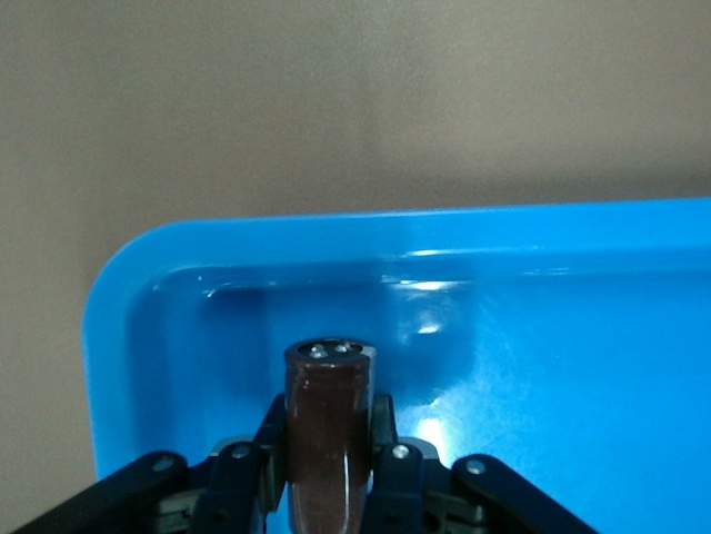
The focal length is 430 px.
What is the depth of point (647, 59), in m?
0.146
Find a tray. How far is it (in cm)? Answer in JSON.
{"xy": [539, 334], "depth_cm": 15.5}
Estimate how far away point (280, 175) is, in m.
0.150
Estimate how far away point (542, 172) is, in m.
0.150
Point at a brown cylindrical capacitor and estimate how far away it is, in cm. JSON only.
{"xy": [329, 372], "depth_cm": 12.5}
